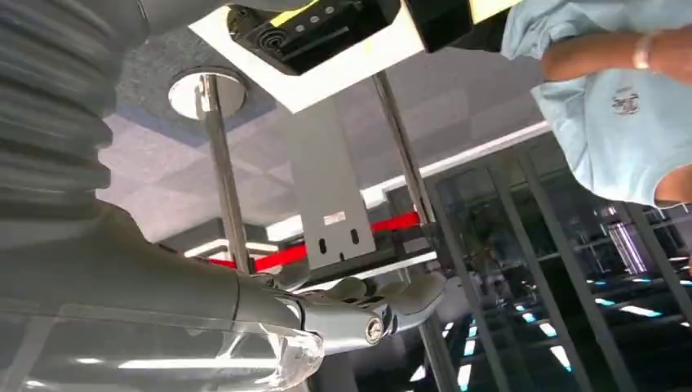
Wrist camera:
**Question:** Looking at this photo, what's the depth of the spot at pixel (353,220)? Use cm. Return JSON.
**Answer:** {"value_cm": 107.5}

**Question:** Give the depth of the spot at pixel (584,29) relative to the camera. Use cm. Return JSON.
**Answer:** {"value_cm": 68.4}

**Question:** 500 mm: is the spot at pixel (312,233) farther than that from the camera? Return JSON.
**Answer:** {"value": true}

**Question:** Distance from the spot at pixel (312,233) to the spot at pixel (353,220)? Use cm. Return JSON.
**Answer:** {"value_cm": 13.6}

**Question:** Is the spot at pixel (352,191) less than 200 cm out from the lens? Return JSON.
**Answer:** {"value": true}

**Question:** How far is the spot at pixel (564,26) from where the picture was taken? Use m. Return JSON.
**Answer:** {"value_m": 0.695}

